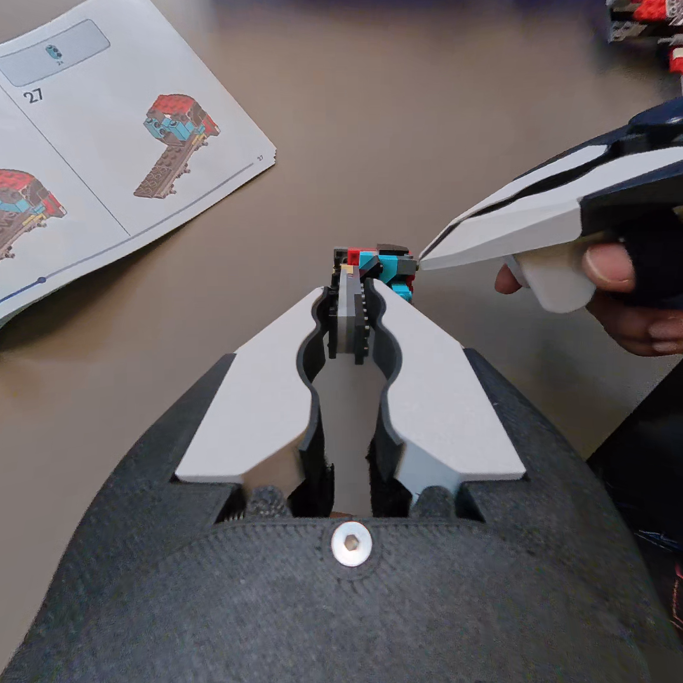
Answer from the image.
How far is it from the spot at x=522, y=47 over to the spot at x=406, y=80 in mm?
105 mm
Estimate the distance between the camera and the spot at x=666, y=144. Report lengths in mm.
129 mm
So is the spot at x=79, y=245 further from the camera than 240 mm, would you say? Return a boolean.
False
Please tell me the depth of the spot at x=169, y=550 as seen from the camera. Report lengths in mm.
56 mm
